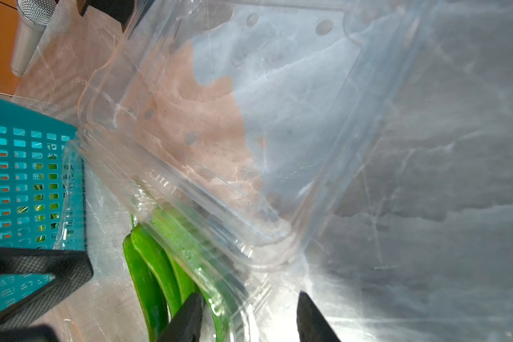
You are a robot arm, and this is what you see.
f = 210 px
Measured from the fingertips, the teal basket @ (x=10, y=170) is 10.9 inches away.
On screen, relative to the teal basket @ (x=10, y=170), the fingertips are lower.
